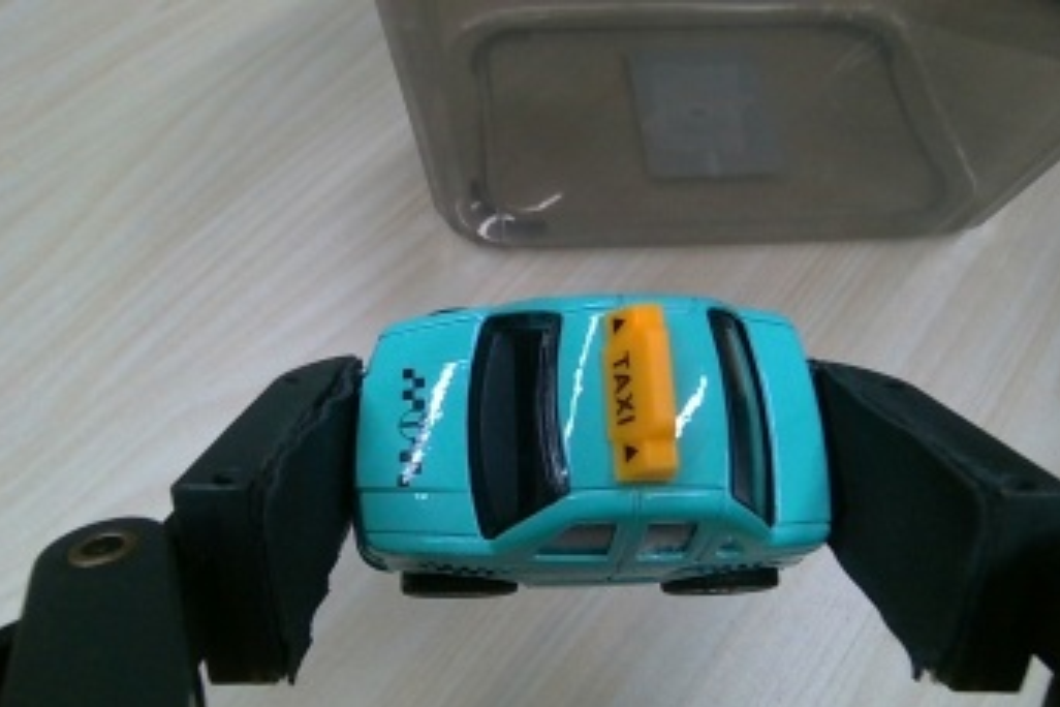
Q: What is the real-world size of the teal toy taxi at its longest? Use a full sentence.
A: The estimate for the length of the teal toy taxi is 6.0 cm.
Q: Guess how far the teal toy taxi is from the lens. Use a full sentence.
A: The teal toy taxi sits 7.7 cm from the camera.
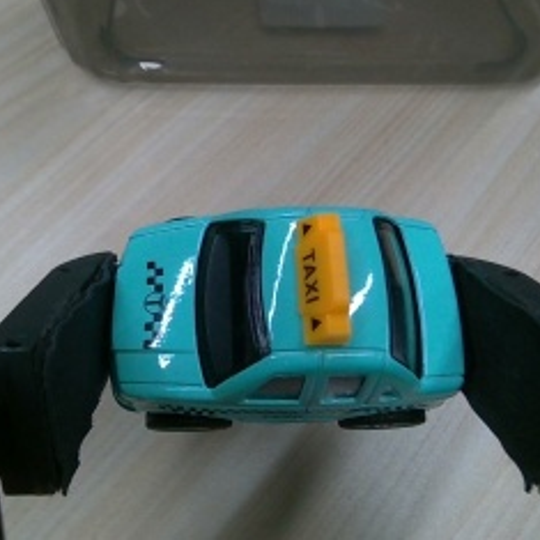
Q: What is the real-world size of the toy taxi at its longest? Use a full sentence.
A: The estimate for the length of the toy taxi is 6.0 cm.
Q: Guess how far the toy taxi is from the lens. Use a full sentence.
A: The toy taxi sits 7.7 cm from the camera.
